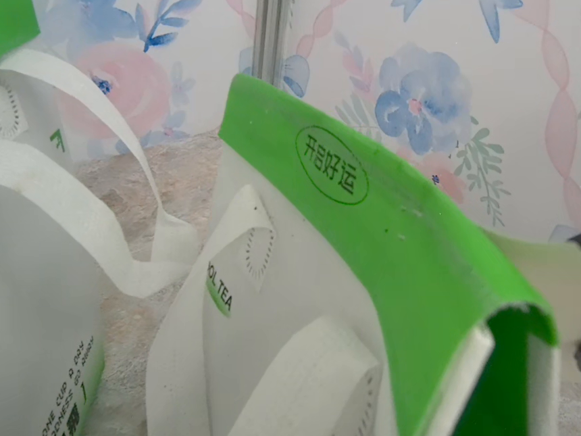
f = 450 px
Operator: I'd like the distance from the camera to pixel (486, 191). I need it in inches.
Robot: 21.8 inches
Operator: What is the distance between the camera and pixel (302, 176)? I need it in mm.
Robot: 146 millimetres
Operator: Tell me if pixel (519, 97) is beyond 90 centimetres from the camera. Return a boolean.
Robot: false
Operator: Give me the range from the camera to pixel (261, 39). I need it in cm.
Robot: 72.9 centimetres
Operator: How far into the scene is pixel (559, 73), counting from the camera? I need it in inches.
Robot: 17.5 inches
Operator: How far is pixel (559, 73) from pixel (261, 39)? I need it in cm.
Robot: 45.2 centimetres
